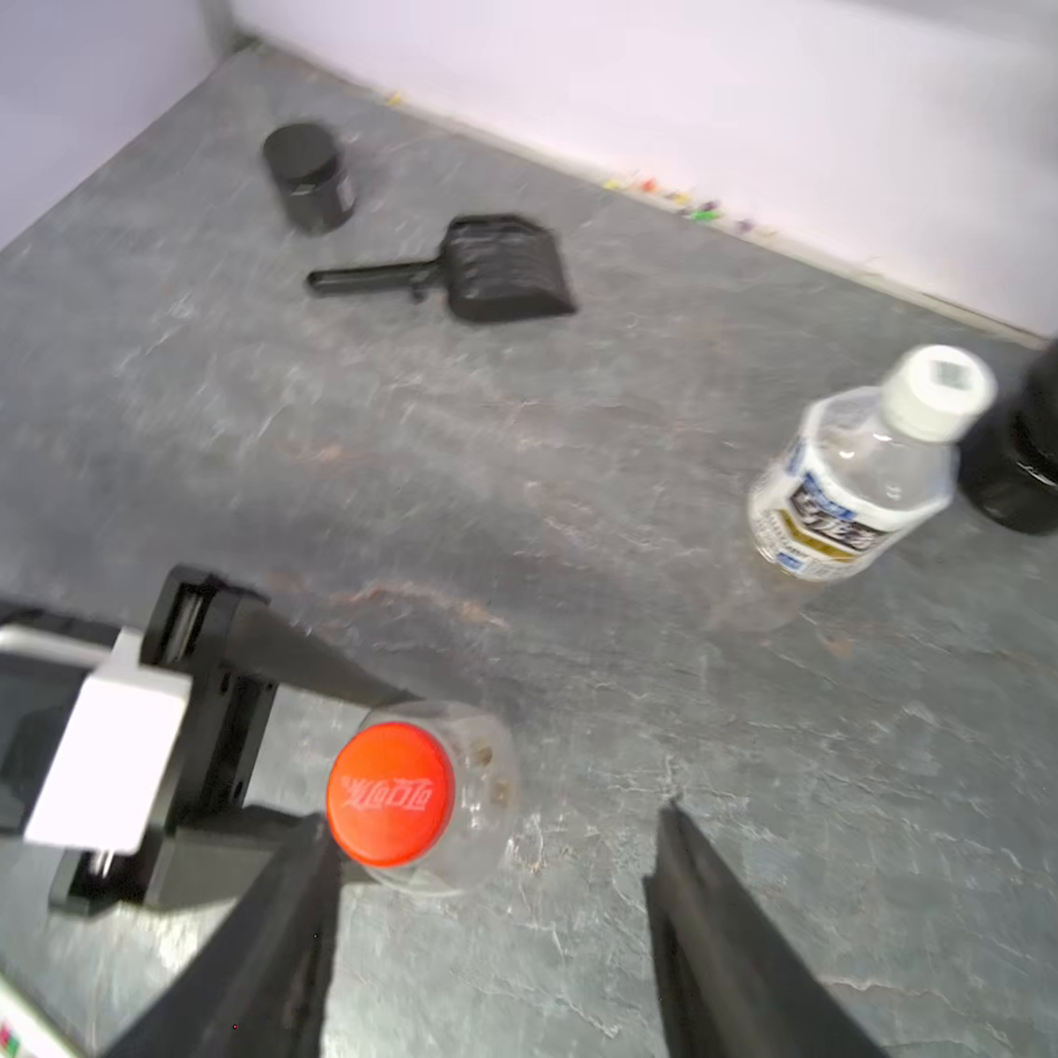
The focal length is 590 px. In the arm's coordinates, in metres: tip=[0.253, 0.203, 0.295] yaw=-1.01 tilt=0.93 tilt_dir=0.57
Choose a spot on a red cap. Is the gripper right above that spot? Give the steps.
Red cap: pixel (393, 784)
Going straight down, the gripper lands at: (499, 842)
Error right in the image ~ -0.025 m
Error up in the image ~ 0.012 m
Image right, in the arm's axes = (cos(yaw), sin(yaw)) = (cos(-1.01), sin(-1.01)) = (0.532, -0.847)
Image up, in the arm's axes = (-sin(yaw), cos(yaw)) = (0.847, 0.532)
Move = error right * image right + error up * image up = -0.025 * (0.532, -0.847) + 0.012 * (0.847, 0.532) = (-0.003, 0.028) m
Goal = tip + move = (0.253, 0.203) + (-0.003, 0.028) = (0.250, 0.231) m
Distance to move = sqrt((-0.003)**2 + 0.028**2) = 0.028 m
Lined up (within 0.02 m)? 0.028 >= 0.02, so no
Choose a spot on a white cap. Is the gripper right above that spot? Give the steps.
White cap: pixel (940, 383)
Going straight down, the gripper lands at: (499, 842)
Error right in the image ~ 0.161 m
Error up in the image ~ 0.142 m
Image right, in the arm's axes = (cos(yaw), sin(yaw)) = (cos(-1.01), sin(-1.01)) = (0.532, -0.847)
Image up, in the arm's axes = (-sin(yaw), cos(yaw)) = (0.847, 0.532)
Move = error right * image right + error up * image up = 0.161 * (0.532, -0.847) + 0.142 * (0.847, 0.532) = (0.206, -0.061) m
Goal = tip + move = (0.253, 0.203) + (0.206, -0.061) = (0.459, 0.142) m
Distance to move = sqrt(0.206**2 + (-0.061)**2) = 0.215 m
Lined up (within 0.02 m)? 0.215 >= 0.02, so no
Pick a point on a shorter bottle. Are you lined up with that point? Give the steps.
Shorter bottle: pixel (864, 475)
Going straight down, the gripper lands at: (499, 842)
Error right in the image ~ 0.150 m
Error up in the image ~ 0.128 m
Image right, in the arm's axes = (cos(yaw), sin(yaw)) = (cos(-1.01), sin(-1.01)) = (0.532, -0.847)
Image up, in the arm's axes = (-sin(yaw), cos(yaw)) = (0.847, 0.532)
Move = error right * image right + error up * image up = 0.150 * (0.532, -0.847) + 0.128 * (0.847, 0.532) = (0.188, -0.059) m
Goal = tip + move = (0.253, 0.203) + (0.188, -0.059) = (0.441, 0.144) m
Distance to move = sqrt(0.188**2 + (-0.059)**2) = 0.197 m
Lined up (within 0.02 m)? 0.197 >= 0.02, so no
